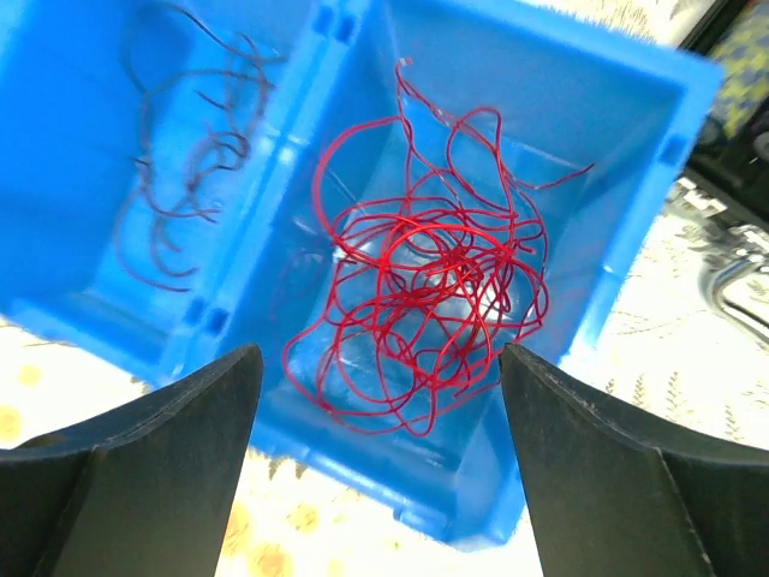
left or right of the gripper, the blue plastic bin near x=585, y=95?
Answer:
Pretty sure it's right.
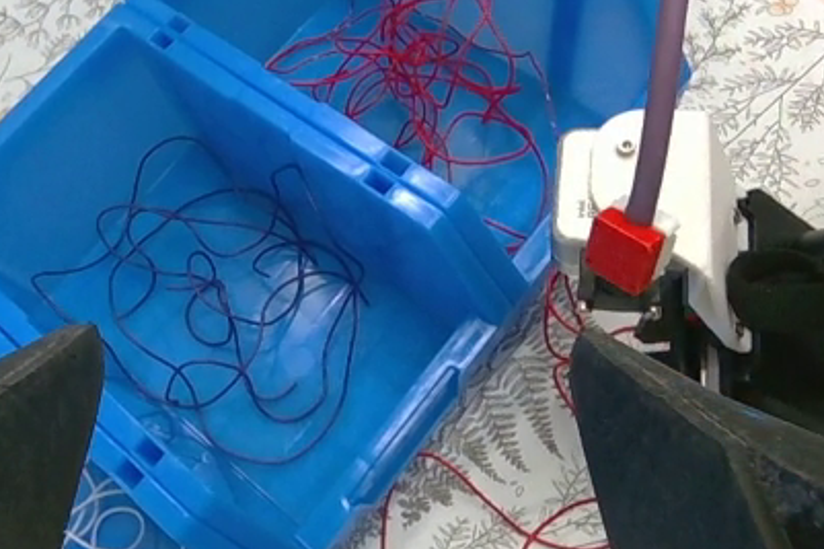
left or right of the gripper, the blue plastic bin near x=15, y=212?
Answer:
Pretty sure it's left.
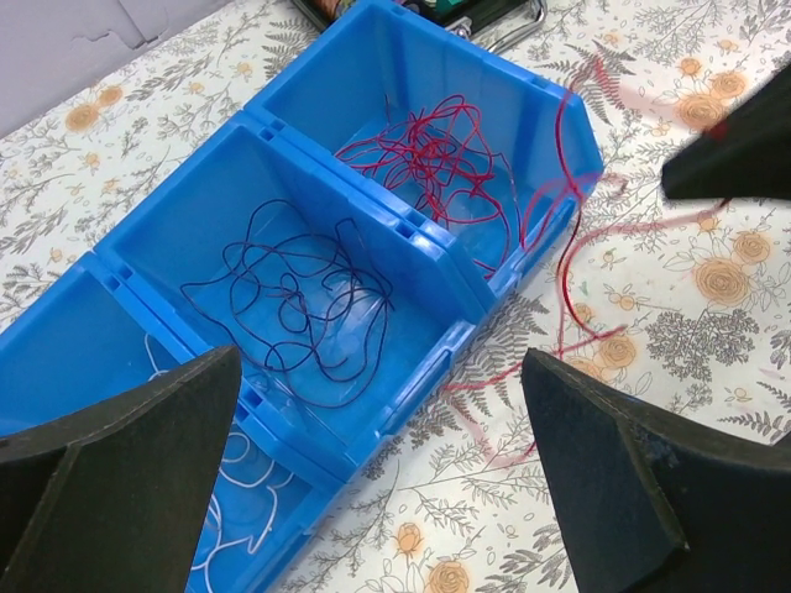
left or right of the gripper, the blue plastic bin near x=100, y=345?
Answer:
Pretty sure it's left.
